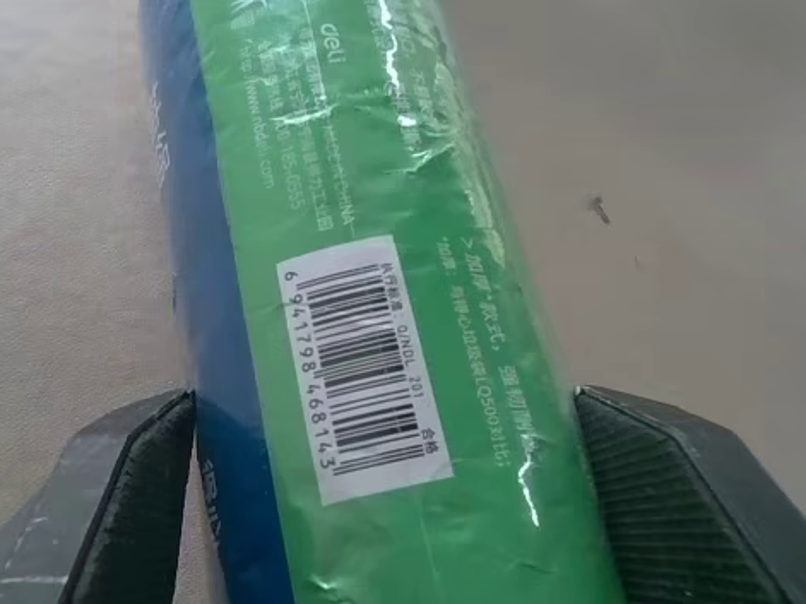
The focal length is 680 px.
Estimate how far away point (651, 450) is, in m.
0.075
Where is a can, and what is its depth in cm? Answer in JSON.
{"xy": [377, 399], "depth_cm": 7.6}
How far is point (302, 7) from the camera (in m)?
0.094
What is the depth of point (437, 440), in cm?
7.5
